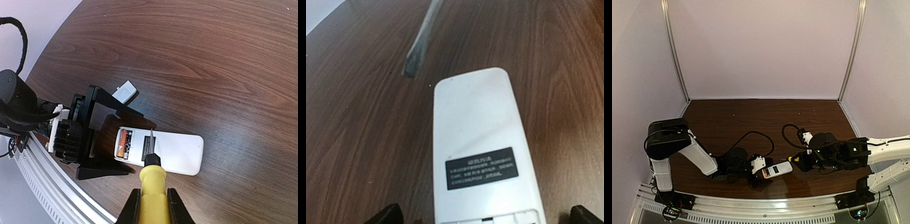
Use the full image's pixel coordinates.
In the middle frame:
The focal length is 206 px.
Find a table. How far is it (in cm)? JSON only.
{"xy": [576, 51], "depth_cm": 17.0}
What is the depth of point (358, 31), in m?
0.296
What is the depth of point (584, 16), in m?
0.205
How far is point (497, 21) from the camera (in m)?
0.220
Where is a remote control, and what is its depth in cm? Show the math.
Position in the image: (478, 137)
Endpoints: (432, 166), (531, 159)
Size in pixels = sqrt((531 - 432)**2 + (166 - 159)**2) = 99 px
Real size ~ 5.2 cm
Distance = focal length * real size / size in pixels = 206 * 5.2 / 99 = 10.8 cm
